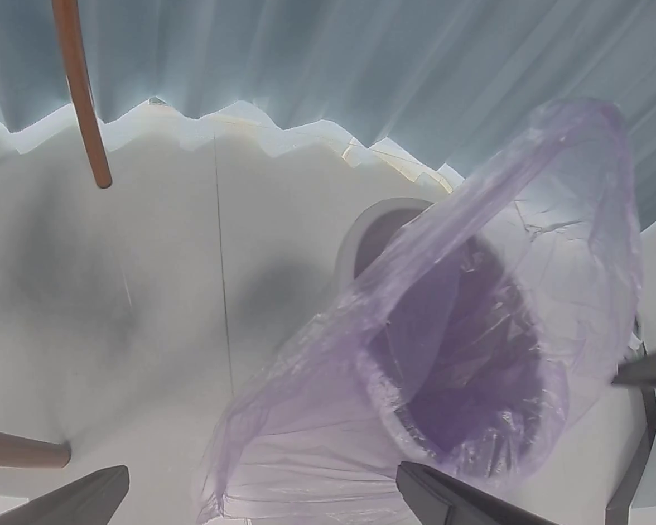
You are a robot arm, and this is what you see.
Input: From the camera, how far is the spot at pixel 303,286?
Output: The depth is 45.9 cm.
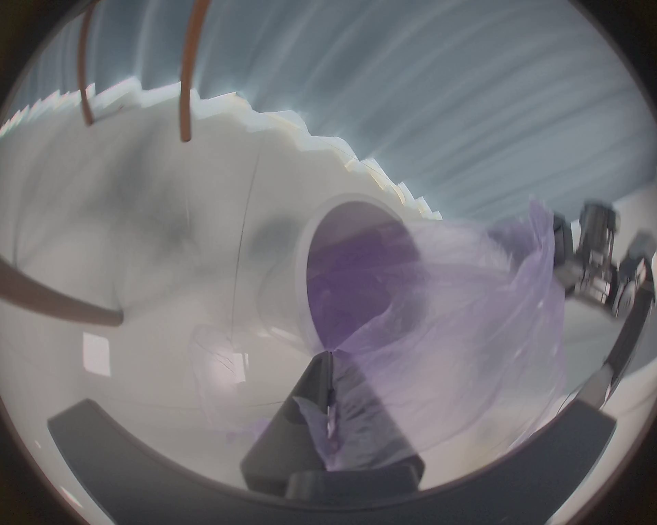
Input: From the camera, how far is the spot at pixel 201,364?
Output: The depth is 24.4 cm.
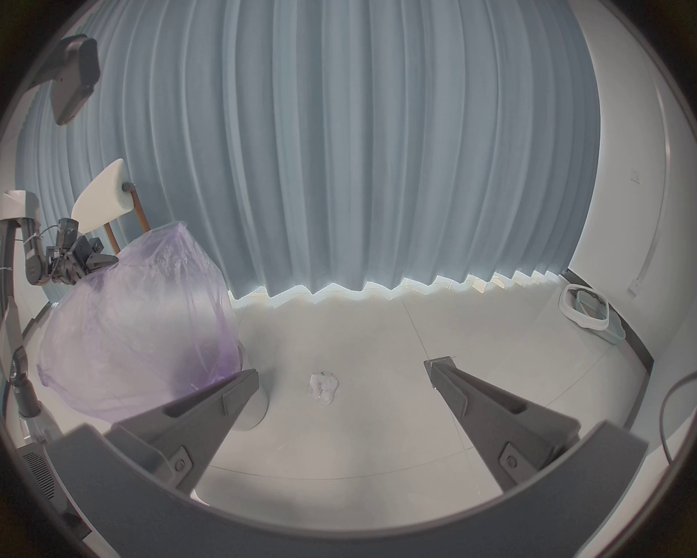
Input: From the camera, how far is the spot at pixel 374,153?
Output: The depth is 62.3 cm.
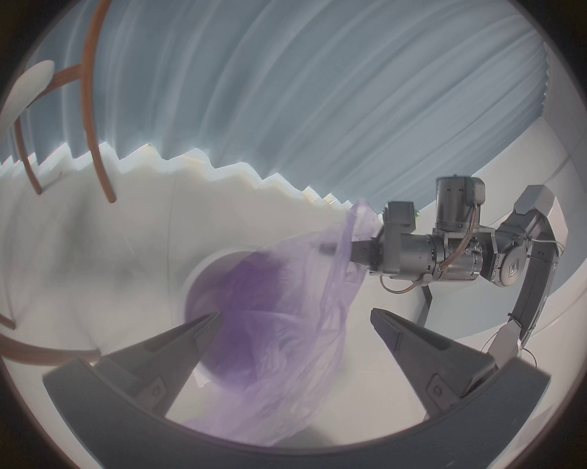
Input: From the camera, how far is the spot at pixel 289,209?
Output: The depth is 76.1 cm.
